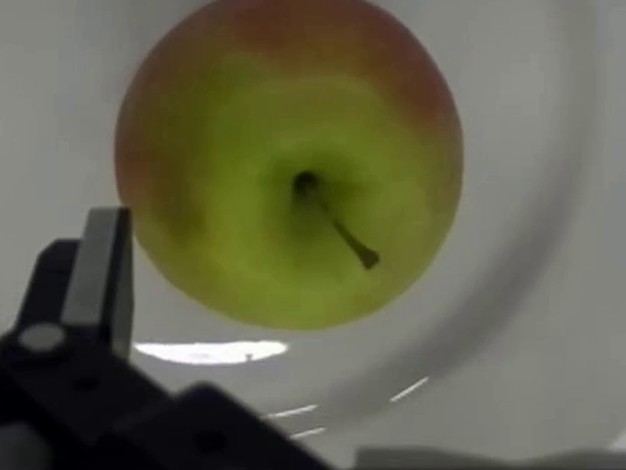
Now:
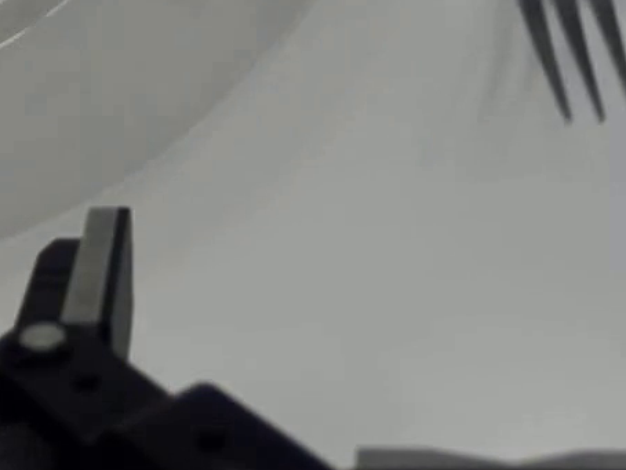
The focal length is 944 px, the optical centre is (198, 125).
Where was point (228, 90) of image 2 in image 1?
out of view
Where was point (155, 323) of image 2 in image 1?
out of view
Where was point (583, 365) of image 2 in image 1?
out of view
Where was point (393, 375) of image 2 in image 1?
out of view
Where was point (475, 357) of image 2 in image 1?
out of view
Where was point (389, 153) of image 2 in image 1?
out of view
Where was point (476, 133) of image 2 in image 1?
out of view
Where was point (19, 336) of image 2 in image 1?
on the gripper
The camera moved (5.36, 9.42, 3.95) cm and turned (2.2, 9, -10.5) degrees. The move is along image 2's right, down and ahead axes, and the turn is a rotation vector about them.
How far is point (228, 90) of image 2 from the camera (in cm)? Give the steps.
Match in image 1: out of view, so can't triangulate
Depth by eye ≈ 20.3 cm
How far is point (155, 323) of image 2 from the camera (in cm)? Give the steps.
Match in image 1: out of view, so can't triangulate
Depth by eye ≈ 24.1 cm
